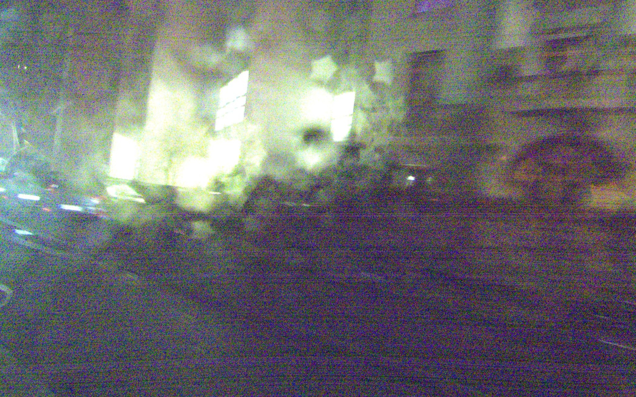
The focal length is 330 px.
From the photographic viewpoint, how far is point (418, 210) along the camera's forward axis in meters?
6.28

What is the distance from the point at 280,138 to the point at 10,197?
37.3ft

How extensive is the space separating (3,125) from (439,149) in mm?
51828

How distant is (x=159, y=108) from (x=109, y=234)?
15.3 meters

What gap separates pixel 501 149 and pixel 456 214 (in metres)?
4.16

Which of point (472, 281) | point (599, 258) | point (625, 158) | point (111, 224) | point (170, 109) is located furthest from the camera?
point (170, 109)

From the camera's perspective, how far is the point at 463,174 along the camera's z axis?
441 inches

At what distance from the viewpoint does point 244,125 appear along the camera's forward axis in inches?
668

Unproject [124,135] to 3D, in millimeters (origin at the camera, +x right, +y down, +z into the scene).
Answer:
(-14841, -5306, 24911)

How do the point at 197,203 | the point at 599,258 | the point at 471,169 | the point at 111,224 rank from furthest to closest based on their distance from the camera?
the point at 471,169 > the point at 197,203 > the point at 111,224 > the point at 599,258

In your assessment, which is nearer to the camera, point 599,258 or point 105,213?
point 599,258

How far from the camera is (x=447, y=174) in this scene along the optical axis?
11.5m

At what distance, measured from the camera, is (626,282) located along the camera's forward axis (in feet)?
15.0

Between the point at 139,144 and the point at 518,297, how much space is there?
27.2 meters

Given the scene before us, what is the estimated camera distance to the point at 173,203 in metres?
9.51

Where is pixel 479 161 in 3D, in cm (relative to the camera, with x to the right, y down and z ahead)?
(538, -148, 1099)

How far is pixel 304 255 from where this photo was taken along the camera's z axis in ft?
23.7

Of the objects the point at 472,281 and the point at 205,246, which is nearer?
the point at 472,281

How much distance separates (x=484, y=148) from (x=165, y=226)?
10.4m

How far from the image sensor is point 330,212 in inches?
285

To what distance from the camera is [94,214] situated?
9646 millimetres

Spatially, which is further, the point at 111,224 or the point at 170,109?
the point at 170,109

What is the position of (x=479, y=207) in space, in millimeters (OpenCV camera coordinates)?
(2762, 6, 5651)
